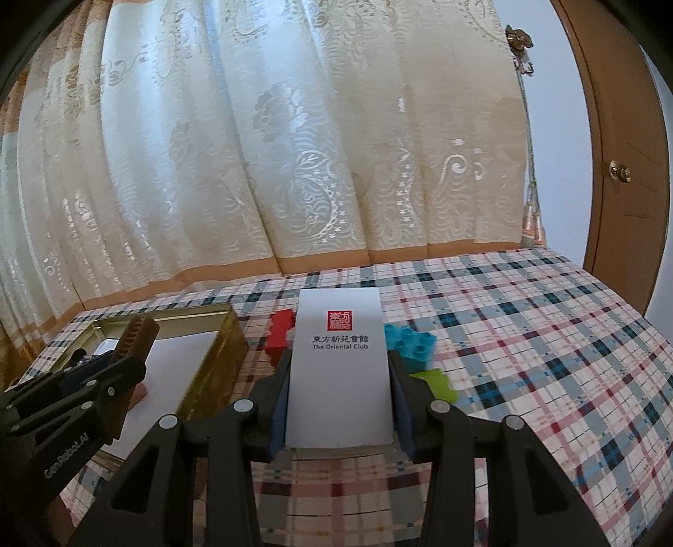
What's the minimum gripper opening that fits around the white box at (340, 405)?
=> Roughly 4.0 centimeters.
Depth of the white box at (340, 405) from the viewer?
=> Roughly 9.1 centimeters.
